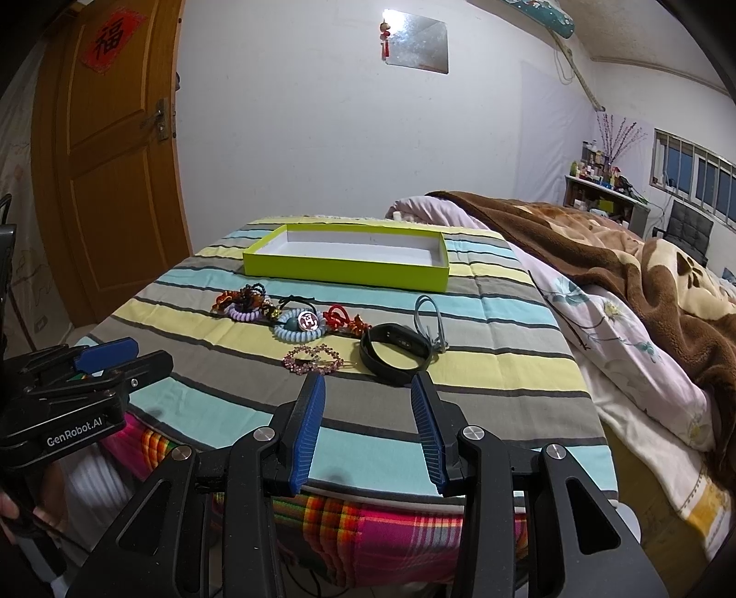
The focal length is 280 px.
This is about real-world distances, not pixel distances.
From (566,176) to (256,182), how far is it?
236.0 centimetres

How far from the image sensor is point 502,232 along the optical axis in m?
0.694

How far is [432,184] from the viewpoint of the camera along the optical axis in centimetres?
154.5

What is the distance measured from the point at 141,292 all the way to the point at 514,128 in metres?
2.143

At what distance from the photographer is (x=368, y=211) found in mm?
1535

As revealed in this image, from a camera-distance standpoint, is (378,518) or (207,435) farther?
(207,435)

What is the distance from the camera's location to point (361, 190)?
146.1cm

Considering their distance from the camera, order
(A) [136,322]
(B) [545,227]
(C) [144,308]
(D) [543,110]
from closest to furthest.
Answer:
(A) [136,322] < (C) [144,308] < (B) [545,227] < (D) [543,110]

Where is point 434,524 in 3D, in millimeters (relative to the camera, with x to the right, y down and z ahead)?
(38, 120, 121)

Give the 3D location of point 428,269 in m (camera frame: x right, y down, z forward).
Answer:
(0.074, -0.047, 0.328)

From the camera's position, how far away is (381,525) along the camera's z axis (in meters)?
0.123

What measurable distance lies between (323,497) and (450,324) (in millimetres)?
210

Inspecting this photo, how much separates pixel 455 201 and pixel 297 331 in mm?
729

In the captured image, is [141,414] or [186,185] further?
[186,185]

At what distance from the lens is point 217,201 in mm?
1267

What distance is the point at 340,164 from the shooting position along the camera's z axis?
1355mm

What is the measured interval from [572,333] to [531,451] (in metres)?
0.458

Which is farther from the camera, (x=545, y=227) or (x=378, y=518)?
(x=545, y=227)

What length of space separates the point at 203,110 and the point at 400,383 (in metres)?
1.547

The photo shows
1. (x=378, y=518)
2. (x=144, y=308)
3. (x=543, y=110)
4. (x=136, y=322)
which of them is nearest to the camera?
(x=378, y=518)

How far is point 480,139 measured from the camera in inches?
57.41

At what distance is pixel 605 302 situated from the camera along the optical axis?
384mm

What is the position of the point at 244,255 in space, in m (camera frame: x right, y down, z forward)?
(-0.169, -0.074, 0.367)
